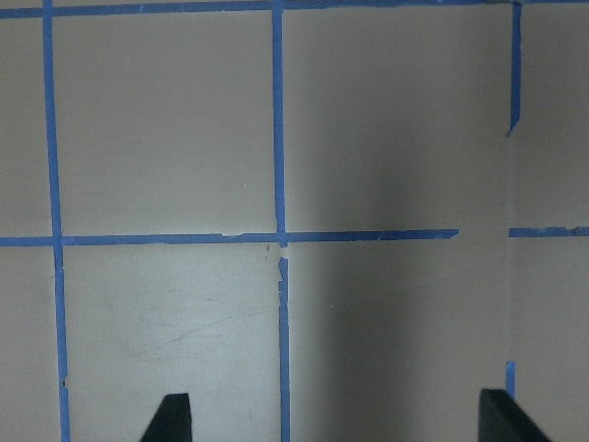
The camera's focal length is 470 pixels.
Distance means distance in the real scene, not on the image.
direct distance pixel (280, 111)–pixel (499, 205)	9.8 in
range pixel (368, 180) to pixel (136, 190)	9.6 in
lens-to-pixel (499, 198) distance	19.3 in
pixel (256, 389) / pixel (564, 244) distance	14.1 in
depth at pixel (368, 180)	19.4 in
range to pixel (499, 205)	19.3 in
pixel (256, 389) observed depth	19.8 in
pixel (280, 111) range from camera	19.4 in
